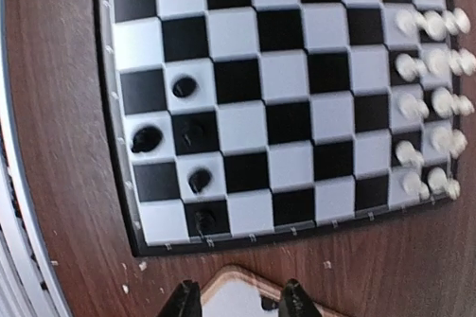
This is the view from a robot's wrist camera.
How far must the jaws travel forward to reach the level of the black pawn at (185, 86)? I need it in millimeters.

137 millimeters

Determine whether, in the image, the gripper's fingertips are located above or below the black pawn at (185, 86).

below

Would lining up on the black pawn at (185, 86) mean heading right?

no

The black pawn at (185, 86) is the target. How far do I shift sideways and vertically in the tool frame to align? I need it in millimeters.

left 35 millimeters; up 25 millimeters

